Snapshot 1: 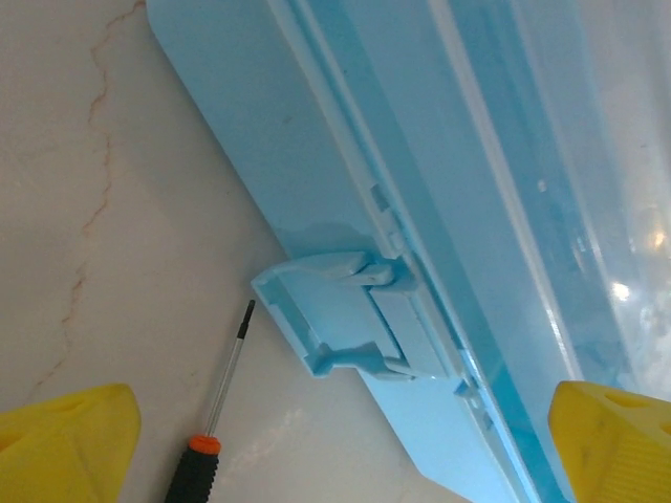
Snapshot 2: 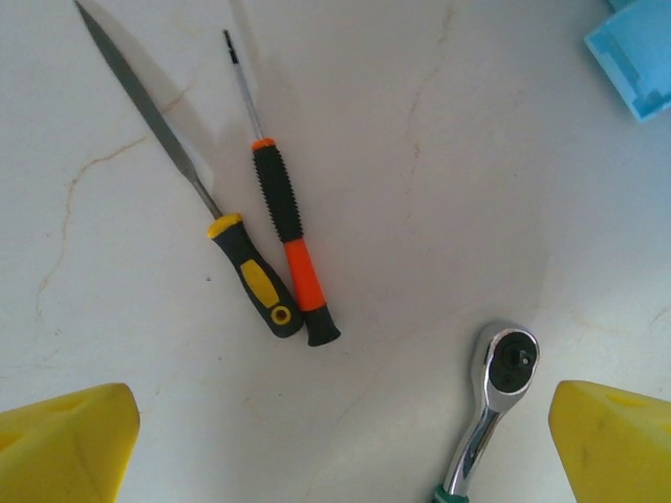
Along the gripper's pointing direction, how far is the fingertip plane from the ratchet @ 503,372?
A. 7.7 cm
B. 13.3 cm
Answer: A
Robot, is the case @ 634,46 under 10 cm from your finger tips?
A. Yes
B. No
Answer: B
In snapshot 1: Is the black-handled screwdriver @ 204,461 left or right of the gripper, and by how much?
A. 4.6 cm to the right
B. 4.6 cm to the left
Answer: B
